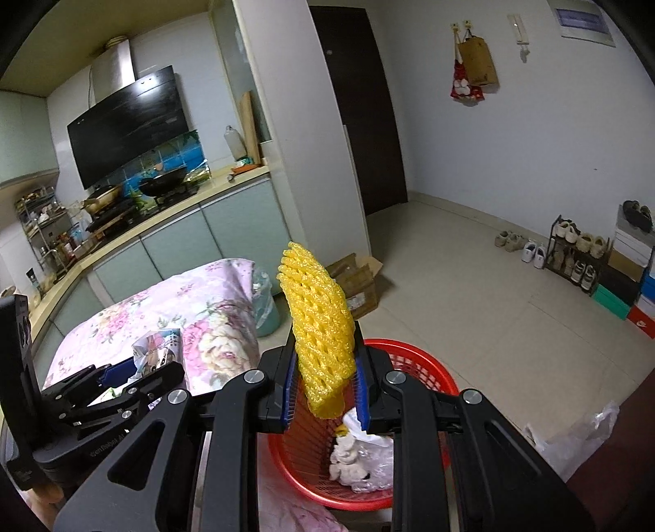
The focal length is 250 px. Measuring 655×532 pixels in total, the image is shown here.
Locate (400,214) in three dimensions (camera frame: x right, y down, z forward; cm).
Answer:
(66.3, -48.3, 213.0)

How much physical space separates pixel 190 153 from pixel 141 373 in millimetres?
1688

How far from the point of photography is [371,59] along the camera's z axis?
159.9cm

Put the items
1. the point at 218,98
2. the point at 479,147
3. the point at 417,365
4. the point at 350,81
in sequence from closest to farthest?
the point at 417,365 < the point at 218,98 < the point at 479,147 < the point at 350,81

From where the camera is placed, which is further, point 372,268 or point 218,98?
point 218,98

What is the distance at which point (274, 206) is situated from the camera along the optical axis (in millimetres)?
1262

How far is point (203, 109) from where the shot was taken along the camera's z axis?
1.288m

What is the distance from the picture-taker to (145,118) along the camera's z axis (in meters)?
1.053

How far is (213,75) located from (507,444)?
1.959m

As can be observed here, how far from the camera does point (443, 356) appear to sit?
3.054 ft

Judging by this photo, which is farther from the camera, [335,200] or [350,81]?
[350,81]

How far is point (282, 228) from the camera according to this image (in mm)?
1338

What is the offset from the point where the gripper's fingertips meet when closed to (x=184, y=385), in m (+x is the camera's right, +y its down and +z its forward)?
(-0.107, 0.051, 0.024)

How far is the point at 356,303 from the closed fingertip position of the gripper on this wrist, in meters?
1.086

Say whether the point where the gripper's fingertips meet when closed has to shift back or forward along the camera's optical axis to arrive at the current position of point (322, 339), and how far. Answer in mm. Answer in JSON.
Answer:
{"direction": "back", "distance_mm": 31}

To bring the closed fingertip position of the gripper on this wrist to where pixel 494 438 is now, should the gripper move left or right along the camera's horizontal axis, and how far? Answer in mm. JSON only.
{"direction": "right", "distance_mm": 49}

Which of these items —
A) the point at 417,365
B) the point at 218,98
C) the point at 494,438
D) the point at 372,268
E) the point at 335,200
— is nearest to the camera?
the point at 494,438

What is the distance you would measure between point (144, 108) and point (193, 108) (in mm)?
349

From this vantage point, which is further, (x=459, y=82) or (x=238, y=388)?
(x=459, y=82)

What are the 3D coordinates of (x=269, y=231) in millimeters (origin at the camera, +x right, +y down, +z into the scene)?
(-298, -201, 1310)

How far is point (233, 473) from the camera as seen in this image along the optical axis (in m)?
0.041

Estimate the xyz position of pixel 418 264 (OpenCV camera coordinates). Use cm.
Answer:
(57.4, -2.6, 148.7)

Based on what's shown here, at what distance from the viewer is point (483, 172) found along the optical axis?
149.8cm

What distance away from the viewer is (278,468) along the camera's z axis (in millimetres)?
199

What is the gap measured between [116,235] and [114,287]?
28.3 cm

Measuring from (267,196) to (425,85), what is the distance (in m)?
1.542

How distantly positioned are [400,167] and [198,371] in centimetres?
238.6
